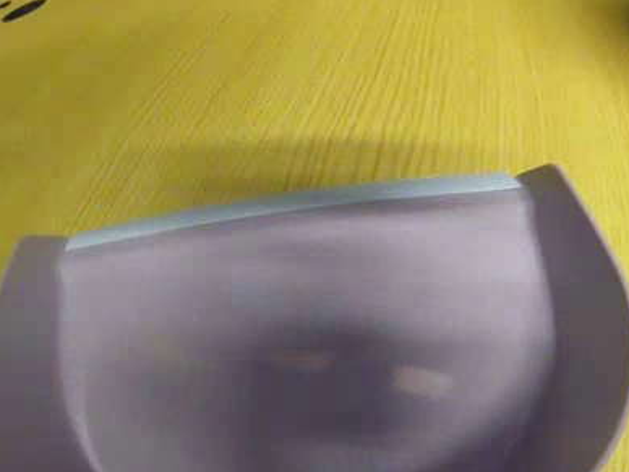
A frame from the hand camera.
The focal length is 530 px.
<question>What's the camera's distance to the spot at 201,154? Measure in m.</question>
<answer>0.268 m</answer>
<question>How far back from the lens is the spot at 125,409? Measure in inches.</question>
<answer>6.3 in</answer>
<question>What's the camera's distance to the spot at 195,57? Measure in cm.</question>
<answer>33.8 cm</answer>
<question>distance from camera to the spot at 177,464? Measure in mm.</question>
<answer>146 mm</answer>
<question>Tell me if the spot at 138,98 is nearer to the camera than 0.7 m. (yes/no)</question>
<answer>yes</answer>
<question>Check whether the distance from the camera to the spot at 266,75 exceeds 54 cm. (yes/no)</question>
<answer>no</answer>
